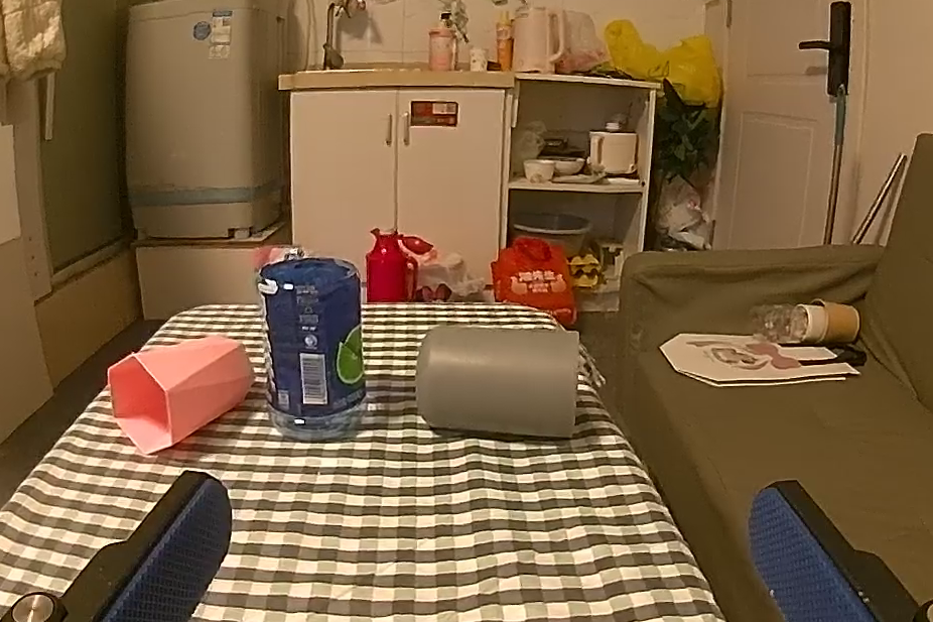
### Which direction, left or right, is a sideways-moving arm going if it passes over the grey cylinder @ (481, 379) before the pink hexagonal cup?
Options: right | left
left

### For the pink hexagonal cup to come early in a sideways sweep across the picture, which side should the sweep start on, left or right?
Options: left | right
left

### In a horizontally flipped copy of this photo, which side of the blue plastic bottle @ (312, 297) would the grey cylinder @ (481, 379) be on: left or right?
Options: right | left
left

